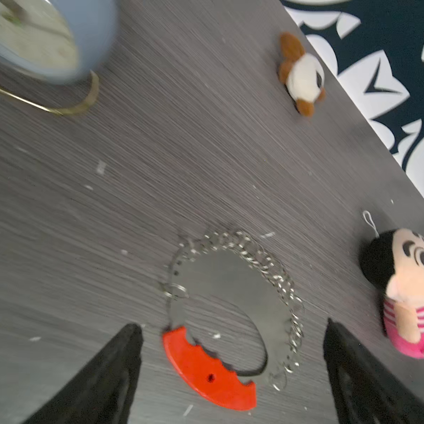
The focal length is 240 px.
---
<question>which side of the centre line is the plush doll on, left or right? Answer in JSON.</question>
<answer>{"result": "right"}</answer>
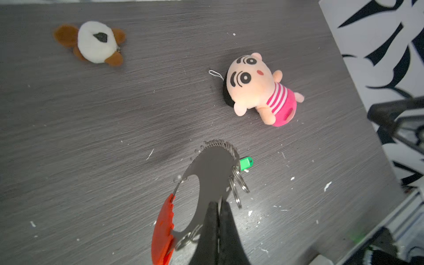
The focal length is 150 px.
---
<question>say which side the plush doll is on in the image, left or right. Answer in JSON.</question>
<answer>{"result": "left"}</answer>
